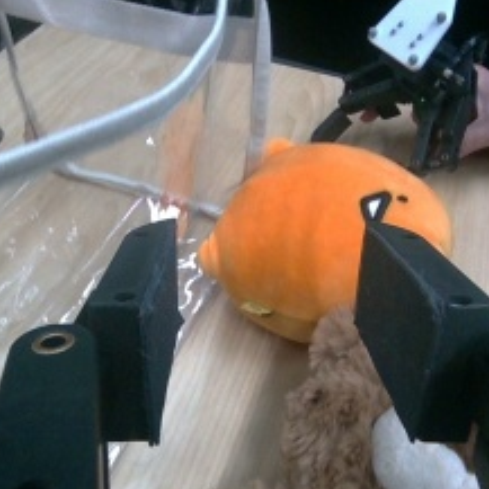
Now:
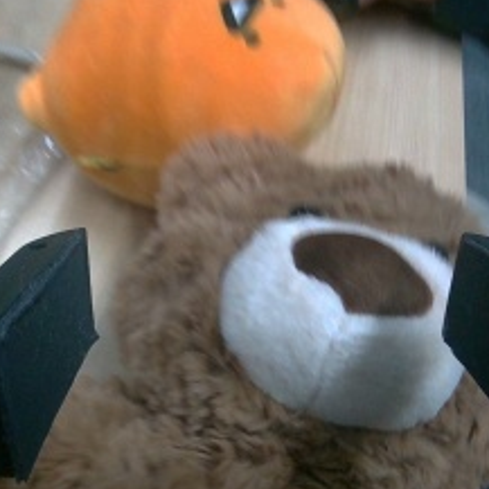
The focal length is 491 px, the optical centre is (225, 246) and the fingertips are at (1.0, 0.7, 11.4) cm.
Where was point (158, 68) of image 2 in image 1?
[313, 250]
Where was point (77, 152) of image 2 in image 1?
[242, 300]
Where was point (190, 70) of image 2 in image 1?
[337, 254]
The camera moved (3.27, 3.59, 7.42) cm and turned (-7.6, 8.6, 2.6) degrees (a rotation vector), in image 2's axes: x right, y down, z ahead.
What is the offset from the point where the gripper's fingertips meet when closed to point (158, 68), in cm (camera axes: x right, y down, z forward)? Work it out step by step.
In image 1: (313, 250)
Lens distortion: small
With the camera's turn undone = (313, 250) rotated by (7.6, -8.6, -2.6) degrees = (237, 183)
Parallax in y = 183 - 68 = 115 px
Pixels from centre = 183 - 246 = -63 px
Depth = (focal length * move down - pixels from centre * move ahead) / parallax = (491 * 3.59 - (-63) * 7.42) / 115 = (1762.69 - (-467.46)) / 115 = 2230.15 / 115 = 19.4 cm
Right of the camera = (x - centre x) * depth / focal length = (158 - 225) * 19.4 / 491 = -2.6 cm
Down from the camera = (y - centre y) * depth / focal length = (68 - 246) * 19.4 / 491 = -7.0 cm
Offset = (right, down, depth) - fingertips = (-2.6, -7.0, 19.4) - (1.0, 0.7, 11.4) = (-3.6, -7.7, 8.0) cm
Would the fingertips close on that exact spot? no
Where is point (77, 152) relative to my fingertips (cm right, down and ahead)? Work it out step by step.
In image 1: (242, 300)
Lens distortion: small
With the camera's turn undone = (242, 300) rotated by (7.6, -8.6, -2.6) degrees = (169, 236)
Parallax in x = 169 - 77 = 92 px
Pixels from centre = 169 - 225 = -56 px
Depth = (focal length * move right - pixels from centre * move ahead) / parallax = (491 * 3.27 - (-56) * 7.42) / 92 = (1605.57 - (-415.52)) / 92 = 2021.09 / 92 = 22.0 cm
Right of the camera = (x - centre x) * depth / focal length = (77 - 225) * 22.0 / 491 = -6.6 cm
Down from the camera = (y - centre y) * depth / focal length = (152 - 246) * 22.0 / 491 = -4.2 cm
Offset = (right, down, depth) - fingertips = (-6.6, -4.2, 22.0) - (1.0, 0.7, 11.4) = (-7.6, -4.9, 10.6) cm
Would the fingertips close on that exact spot? no
